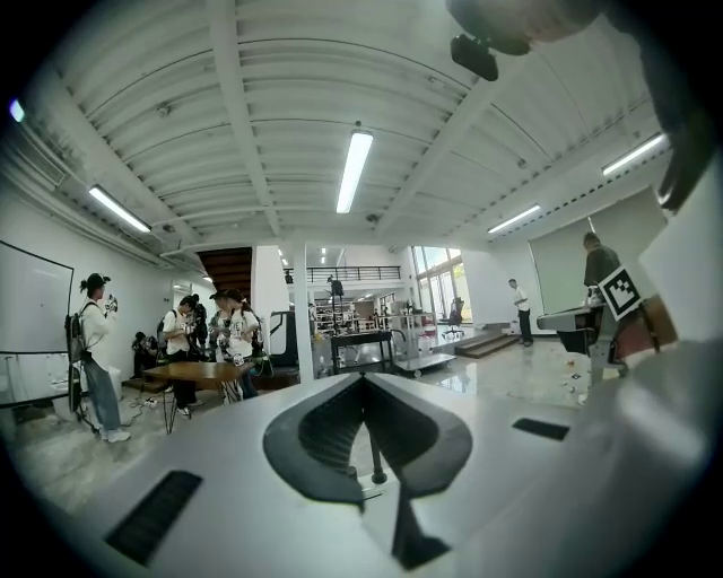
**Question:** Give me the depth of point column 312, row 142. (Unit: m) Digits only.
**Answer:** 1.40

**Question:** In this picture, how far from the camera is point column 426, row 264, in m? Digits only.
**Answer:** 5.30

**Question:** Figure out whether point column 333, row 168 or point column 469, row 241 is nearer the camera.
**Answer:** point column 333, row 168

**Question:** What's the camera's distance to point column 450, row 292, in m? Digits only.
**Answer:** 5.11

